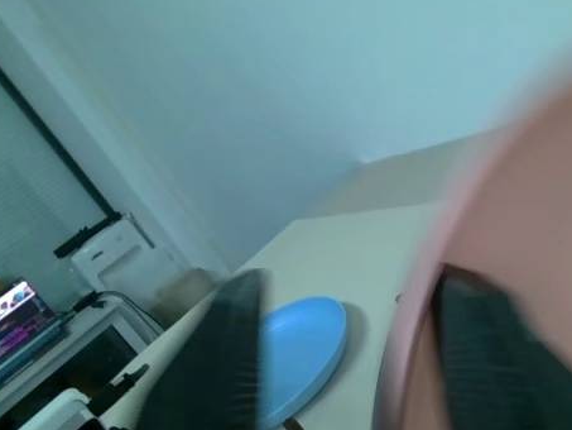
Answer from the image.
How far is pixel (177, 372) from me, looking through this camera? Give it in inches. Roughly is fine.
Approximately 3in.
How far is pixel (297, 39) from me, looking through this camera? Give it in inches. Roughly is fine.
Approximately 36in.
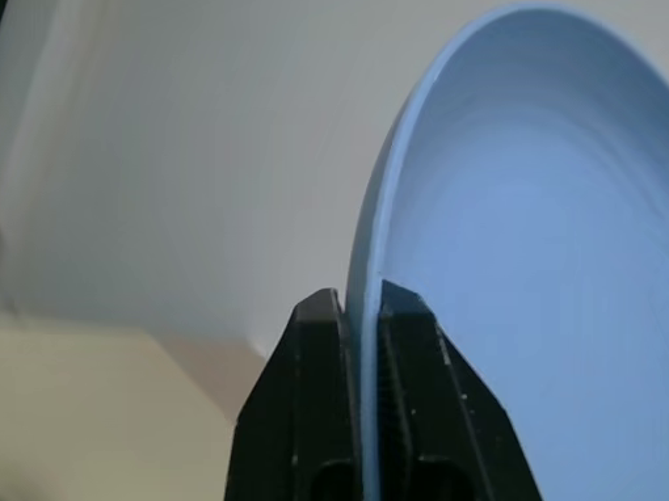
How far is pixel (639, 60) from me, looking through this camera? Give it in inches. Roughly is fine.
Approximately 6in.
How far is pixel (483, 306) from me, looking through this camera? Give it in inches. Roughly is fine.
Approximately 5in.
